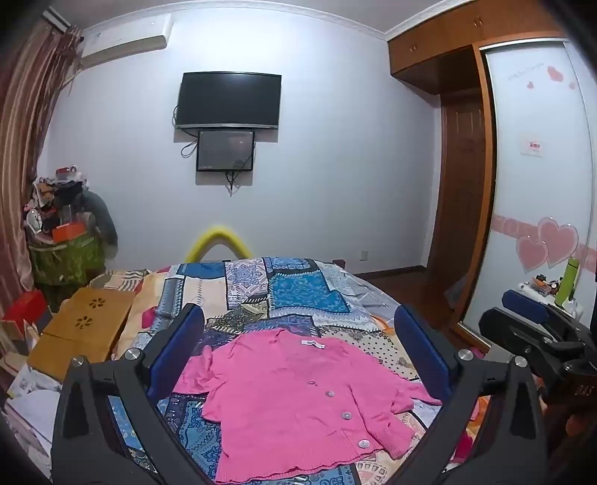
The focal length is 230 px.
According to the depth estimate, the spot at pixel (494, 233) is 40 inches from the camera.
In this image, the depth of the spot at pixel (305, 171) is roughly 68 inches.
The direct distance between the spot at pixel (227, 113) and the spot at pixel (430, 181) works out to 83 inches.
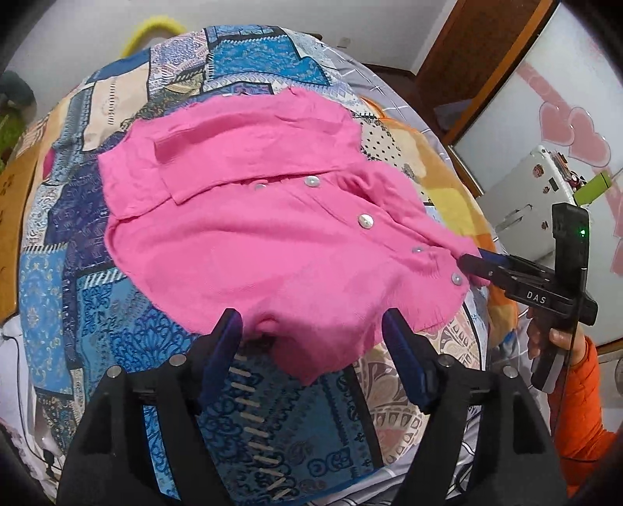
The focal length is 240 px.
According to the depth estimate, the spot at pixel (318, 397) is 5 inches from the camera.
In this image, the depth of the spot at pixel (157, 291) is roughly 6 inches.
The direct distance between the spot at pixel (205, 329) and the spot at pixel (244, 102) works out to 12 inches.
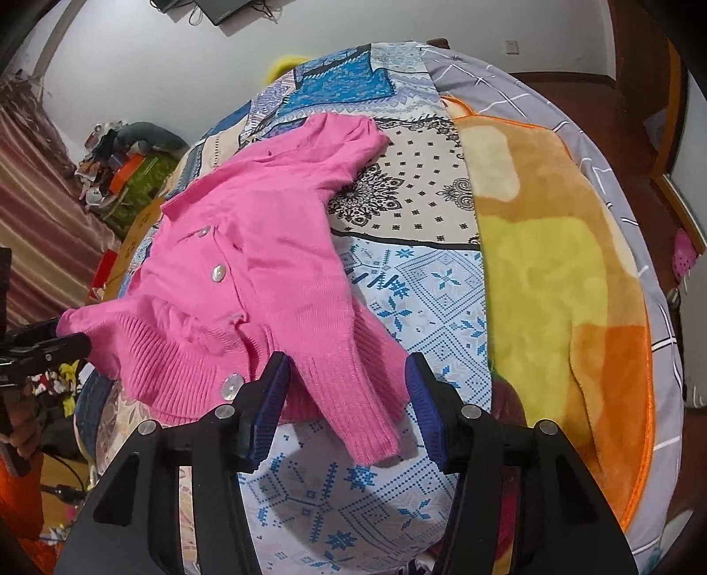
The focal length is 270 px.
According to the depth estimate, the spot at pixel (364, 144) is 11 inches from the camera.
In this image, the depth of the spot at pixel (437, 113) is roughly 11 inches.
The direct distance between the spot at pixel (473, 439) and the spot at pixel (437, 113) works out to 15 inches.
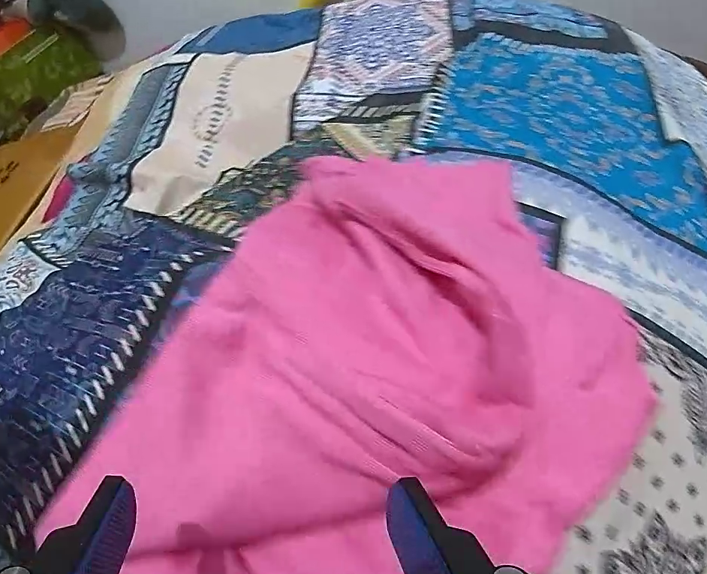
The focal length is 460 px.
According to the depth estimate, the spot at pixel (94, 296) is 12 inches from the camera.
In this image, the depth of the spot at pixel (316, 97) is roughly 18 inches.
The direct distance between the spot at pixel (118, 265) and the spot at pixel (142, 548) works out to 9 inches.
